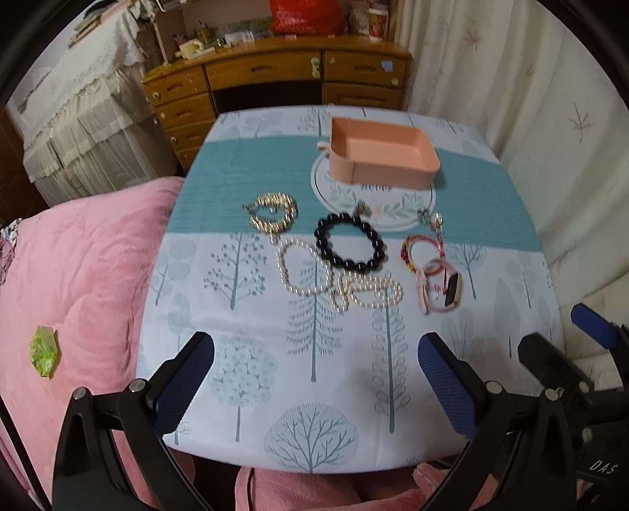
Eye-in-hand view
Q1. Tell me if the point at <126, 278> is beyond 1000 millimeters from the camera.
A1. no

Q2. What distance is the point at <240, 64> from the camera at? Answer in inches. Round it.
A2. ~27 inches

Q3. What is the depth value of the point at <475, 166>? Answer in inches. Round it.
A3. ~15 inches

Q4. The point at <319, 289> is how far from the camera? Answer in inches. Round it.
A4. ~11 inches

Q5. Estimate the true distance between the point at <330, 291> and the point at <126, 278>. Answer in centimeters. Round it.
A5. ~50 centimeters

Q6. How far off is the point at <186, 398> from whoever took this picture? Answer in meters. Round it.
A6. ~0.08 meters

